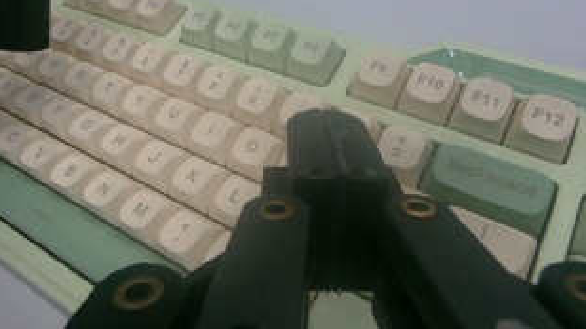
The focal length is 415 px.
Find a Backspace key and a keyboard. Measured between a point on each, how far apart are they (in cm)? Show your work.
Backspace key: pixel (489, 186), depth ≈ 12.3 cm
Keyboard: pixel (176, 111), depth ≈ 16.3 cm
Offset across the image ≈ 10.8 cm
Depth offset = 16.3 − 12.3 = 4.0 cm
Total distance = √(offset across the image² + depth offset²) = √(10.8² + 4.0²) = 11.5 cm
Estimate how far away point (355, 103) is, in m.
0.155
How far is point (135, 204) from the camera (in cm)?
14.5
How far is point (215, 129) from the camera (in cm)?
15.5
